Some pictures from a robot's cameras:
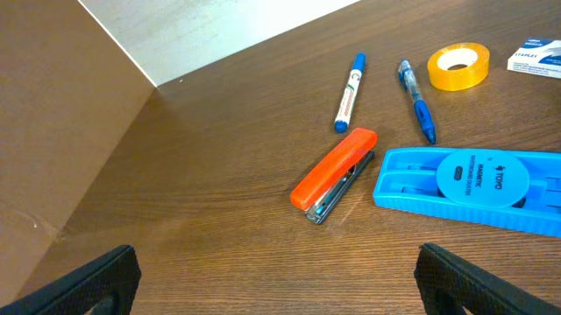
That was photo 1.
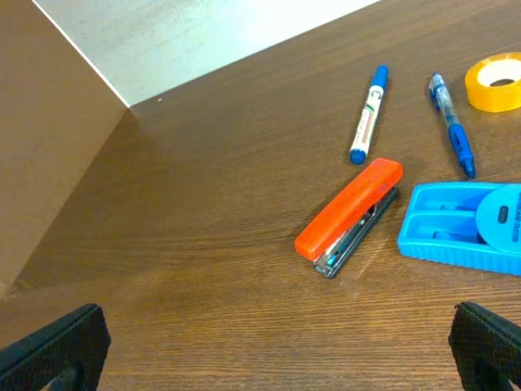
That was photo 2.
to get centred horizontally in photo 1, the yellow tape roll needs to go left.
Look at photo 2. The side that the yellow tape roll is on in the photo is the right.
